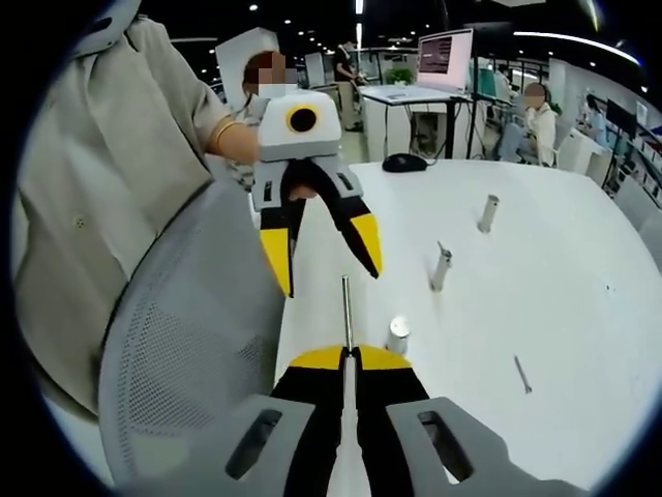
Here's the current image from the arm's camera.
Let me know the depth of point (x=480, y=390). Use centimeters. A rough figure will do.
16

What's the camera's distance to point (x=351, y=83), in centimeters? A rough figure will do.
281

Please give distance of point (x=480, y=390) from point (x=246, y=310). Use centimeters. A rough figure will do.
31

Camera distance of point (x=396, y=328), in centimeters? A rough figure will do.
17

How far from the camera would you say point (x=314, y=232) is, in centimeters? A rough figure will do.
37

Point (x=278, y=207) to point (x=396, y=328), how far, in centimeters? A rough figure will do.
14

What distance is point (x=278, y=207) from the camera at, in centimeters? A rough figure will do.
16

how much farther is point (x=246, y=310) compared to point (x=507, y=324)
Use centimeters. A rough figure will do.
7

